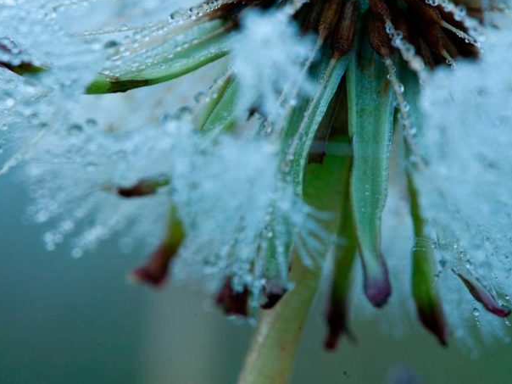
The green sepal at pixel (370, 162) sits 2.9 in from the camera.
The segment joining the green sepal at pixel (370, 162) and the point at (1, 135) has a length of 0.8 in.
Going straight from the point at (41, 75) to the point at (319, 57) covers 0.6 in.
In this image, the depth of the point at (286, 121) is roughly 2.9 in.
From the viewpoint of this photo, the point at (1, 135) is 3.1 in away.
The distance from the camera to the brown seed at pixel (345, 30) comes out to 2.9 in.
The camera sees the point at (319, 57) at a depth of 3.0 in.
